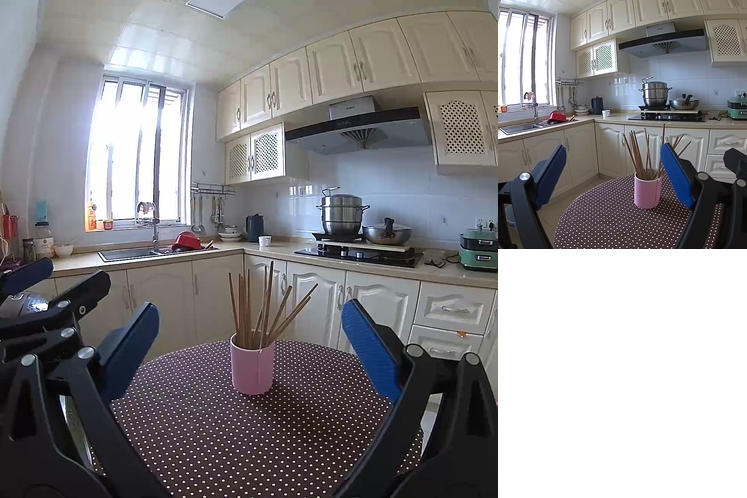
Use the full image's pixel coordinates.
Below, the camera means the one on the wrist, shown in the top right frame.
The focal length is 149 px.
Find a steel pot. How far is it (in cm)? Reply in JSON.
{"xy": [655, 94], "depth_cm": 147.3}
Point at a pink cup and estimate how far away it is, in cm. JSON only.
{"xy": [648, 191], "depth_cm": 35.9}
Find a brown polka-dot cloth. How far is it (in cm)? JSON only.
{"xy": [607, 222], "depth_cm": 31.7}
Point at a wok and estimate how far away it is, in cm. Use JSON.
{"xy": [684, 104], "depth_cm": 125.1}
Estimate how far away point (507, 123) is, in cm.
133.4
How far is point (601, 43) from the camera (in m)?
1.875
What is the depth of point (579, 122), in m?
1.516
